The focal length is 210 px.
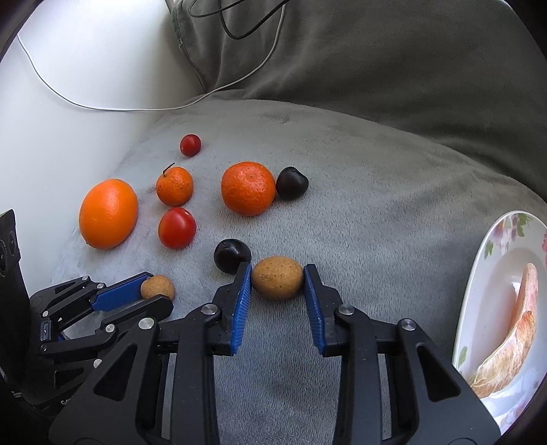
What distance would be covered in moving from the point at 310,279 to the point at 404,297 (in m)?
0.06

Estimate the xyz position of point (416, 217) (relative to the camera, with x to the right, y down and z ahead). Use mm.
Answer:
(104, 1, 129)

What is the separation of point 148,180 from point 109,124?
145 millimetres

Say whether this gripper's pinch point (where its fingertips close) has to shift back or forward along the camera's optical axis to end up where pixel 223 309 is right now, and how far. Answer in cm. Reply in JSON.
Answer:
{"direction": "back", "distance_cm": 5.0}

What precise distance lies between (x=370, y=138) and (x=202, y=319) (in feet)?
0.65

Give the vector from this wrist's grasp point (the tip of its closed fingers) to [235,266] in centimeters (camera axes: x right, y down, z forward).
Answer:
(-2.7, -0.4, 0.3)

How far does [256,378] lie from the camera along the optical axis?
97 mm

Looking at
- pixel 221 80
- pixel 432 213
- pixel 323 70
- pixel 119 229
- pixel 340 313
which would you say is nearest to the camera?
pixel 340 313

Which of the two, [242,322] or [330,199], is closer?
[242,322]

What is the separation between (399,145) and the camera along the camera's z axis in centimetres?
16.7

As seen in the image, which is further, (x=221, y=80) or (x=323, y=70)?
(x=221, y=80)

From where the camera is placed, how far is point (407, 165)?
154 millimetres

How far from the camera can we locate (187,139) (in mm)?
211

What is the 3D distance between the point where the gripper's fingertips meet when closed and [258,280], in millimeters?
19

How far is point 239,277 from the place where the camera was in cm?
10.4

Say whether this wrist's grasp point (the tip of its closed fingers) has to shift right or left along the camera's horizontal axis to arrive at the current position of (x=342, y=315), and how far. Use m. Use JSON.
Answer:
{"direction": "right", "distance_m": 0.026}

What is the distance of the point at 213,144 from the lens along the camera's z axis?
22.1 centimetres

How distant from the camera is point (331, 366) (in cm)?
9.5

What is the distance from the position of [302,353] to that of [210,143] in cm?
22.2

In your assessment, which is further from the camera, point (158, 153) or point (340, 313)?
point (158, 153)

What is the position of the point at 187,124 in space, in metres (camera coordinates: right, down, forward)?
(-0.126, -0.132, 0.265)

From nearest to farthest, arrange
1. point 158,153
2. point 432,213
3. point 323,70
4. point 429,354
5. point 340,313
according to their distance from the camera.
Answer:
point 429,354, point 340,313, point 432,213, point 323,70, point 158,153

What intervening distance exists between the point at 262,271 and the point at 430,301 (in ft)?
0.36

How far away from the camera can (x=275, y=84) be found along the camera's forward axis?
0.25 m

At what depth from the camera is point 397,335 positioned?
62 millimetres

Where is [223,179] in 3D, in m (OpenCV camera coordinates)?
(-0.038, -0.027, 0.152)

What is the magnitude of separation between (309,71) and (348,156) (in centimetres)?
13.1
